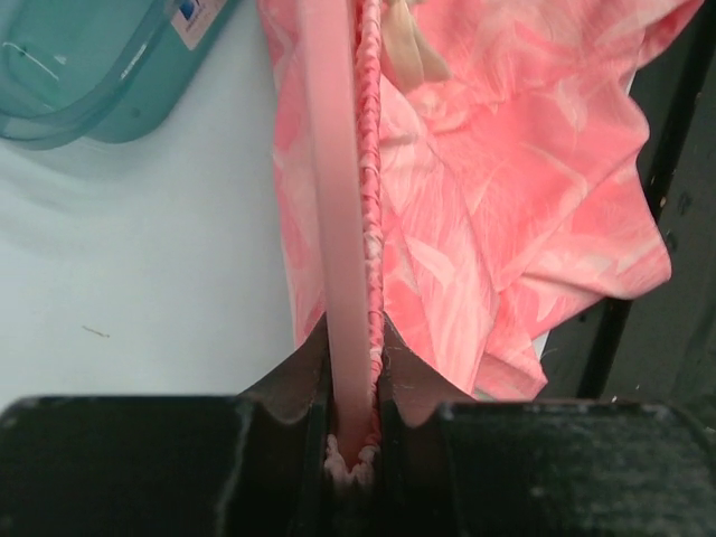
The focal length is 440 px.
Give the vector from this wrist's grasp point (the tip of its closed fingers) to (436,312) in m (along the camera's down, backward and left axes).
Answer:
(0.007, -0.079, -0.041)

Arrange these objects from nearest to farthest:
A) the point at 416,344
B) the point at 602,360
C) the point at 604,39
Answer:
the point at 416,344
the point at 604,39
the point at 602,360

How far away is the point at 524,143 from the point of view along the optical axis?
0.279m

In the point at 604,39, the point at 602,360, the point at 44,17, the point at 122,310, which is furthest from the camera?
the point at 44,17

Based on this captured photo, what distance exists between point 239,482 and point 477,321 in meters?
0.210

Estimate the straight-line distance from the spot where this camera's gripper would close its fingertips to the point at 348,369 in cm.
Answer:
6.4

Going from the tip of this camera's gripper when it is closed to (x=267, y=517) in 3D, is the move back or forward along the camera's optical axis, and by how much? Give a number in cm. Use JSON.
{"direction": "back", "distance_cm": 9.9}

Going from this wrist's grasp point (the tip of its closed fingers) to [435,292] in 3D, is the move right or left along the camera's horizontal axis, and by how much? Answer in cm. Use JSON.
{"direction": "right", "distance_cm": 4.2}

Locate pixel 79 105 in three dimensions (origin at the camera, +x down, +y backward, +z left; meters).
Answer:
(-0.097, -0.263, 0.171)

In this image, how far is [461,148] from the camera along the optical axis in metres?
0.289

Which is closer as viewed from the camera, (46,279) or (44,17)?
(46,279)

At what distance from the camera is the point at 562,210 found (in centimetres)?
27.2

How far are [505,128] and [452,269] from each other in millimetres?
114

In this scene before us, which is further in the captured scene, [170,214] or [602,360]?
[170,214]

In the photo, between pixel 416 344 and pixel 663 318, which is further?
pixel 663 318

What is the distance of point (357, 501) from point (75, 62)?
1.422 feet

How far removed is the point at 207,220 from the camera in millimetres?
330

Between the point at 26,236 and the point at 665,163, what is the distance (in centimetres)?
48.7

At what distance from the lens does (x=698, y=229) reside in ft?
0.921

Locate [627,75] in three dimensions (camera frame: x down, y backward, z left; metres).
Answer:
(-0.119, -0.273, -0.168)

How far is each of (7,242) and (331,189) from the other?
397 millimetres

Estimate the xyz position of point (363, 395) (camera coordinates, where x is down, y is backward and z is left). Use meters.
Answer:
(0.026, -0.087, 0.000)

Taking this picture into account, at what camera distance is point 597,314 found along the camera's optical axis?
0.293 metres

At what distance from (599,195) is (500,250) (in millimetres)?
75

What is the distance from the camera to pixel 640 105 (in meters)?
0.304

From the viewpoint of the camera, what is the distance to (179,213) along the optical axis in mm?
334

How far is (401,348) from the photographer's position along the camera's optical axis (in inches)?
4.20
